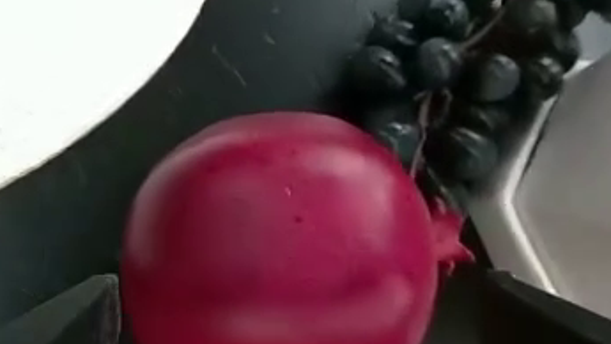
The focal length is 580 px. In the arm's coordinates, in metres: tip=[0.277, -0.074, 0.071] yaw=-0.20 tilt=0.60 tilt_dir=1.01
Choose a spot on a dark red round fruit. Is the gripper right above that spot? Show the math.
Dark red round fruit: at (278, 263)
Going straight down, the gripper lands at: (312, 304)
Offset right in the image ≈ -0.007 m
Offset up in the image ≈ 0.007 m
Image right, in the arm's axes = (cos(yaw), sin(yaw)) = (cos(-0.20), sin(-0.20)) = (0.980, -0.199)
Image up, in the arm's axes = (-sin(yaw), cos(yaw)) = (0.199, 0.980)
Move = offset right · image right + offset up · image up = -0.007 · (0.980, -0.199) + 0.007 · (0.199, 0.980) = (-0.005, 0.008) m
New position = tip + move = (0.277, -0.074) + (-0.005, 0.008) = (0.272, -0.066) m
Length of the move = √((-0.005)² + 0.008²) = 0.009 m
Lined up (within 0.02 m)? 0.009 < 0.02, so yes
